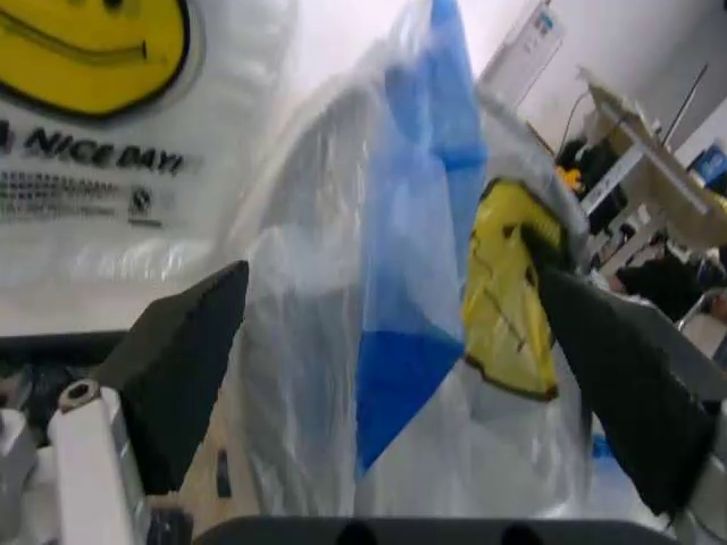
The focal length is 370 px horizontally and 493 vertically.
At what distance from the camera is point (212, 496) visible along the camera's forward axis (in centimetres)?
52.0
